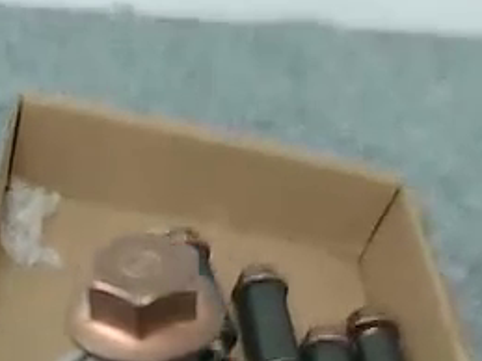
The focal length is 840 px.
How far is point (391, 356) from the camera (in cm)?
29.3
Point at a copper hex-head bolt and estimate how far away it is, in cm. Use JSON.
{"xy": [147, 311], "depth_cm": 10.8}
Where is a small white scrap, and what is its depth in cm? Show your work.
Location: (28, 207)
Endpoints: (30, 187), (30, 267)
Span in pixels = 267 - 187 = 80 px
Physical span ≈ 2.9 cm
Distance from the camera = focal length * physical span / span in pixels = 840 * 2.9 / 80 = 30.4 cm
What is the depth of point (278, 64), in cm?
46.8
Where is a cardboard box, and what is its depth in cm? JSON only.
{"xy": [334, 222], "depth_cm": 34.2}
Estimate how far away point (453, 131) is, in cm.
46.4
